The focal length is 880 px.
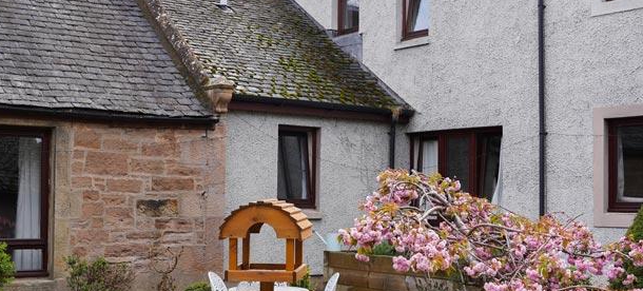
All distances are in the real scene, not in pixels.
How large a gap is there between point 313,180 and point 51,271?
4.21 meters

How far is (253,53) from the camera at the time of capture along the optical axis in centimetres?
1367

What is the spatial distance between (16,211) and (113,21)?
3.43 meters

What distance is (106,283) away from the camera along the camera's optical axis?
10713 millimetres

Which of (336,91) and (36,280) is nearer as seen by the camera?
(36,280)

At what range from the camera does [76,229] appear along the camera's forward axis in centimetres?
1068

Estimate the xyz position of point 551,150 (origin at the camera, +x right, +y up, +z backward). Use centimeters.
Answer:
(303, -7, -1159)

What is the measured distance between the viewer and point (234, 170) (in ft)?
39.8

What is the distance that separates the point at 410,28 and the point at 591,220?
4687mm

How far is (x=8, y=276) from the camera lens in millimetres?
9454

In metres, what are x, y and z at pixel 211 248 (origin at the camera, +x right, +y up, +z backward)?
(-1.48, -1.38, -11.71)

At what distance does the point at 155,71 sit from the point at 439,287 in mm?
4790

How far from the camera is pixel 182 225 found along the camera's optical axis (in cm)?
1155

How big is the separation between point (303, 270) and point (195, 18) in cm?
999

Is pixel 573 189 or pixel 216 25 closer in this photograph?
pixel 573 189

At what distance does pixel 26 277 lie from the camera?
10524 mm

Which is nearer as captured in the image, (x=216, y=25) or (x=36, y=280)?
(x=36, y=280)

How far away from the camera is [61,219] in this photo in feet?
34.8

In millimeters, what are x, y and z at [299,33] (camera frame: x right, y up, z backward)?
(-377, 1945, -15372)

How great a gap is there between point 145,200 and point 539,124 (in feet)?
17.3

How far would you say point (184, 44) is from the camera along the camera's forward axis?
1224 centimetres
